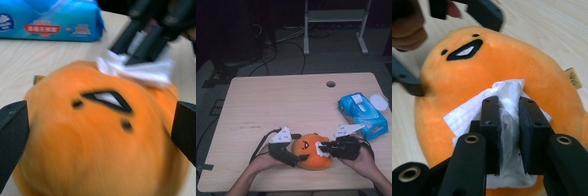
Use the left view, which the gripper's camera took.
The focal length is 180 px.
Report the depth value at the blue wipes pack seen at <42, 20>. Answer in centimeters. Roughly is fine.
29
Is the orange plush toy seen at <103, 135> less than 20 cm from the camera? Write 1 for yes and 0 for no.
1
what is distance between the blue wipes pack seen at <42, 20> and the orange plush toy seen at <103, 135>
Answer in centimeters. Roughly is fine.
27
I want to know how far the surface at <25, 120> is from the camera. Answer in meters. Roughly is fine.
0.09
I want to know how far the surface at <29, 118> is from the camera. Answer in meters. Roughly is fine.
0.10
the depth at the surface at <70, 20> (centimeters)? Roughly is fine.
29
